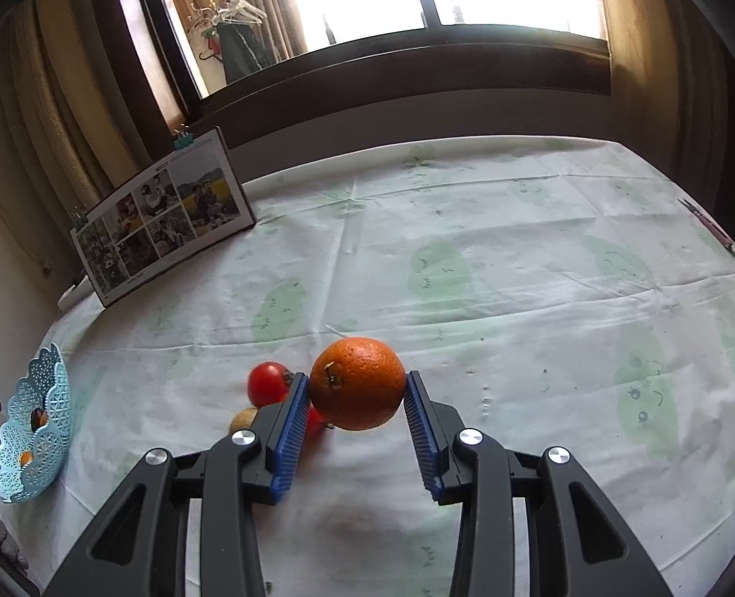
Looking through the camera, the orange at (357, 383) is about 10.5cm away.
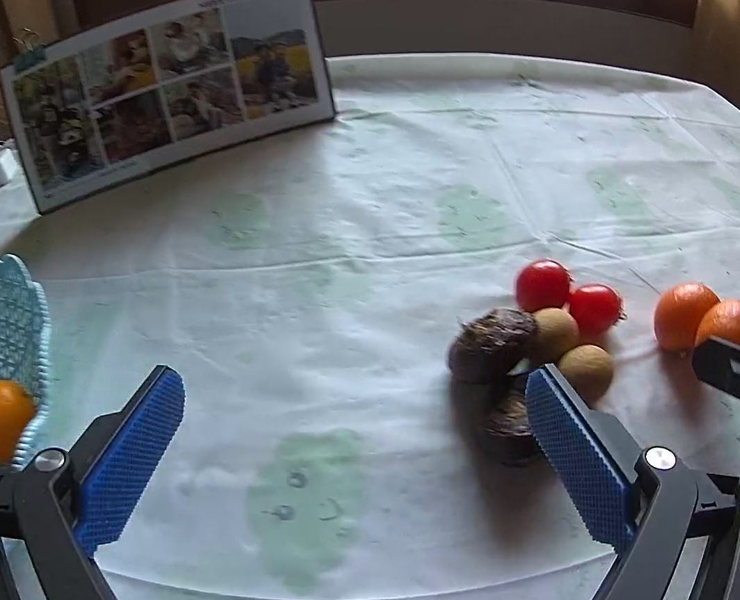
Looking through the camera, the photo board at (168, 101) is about 30.6cm away.
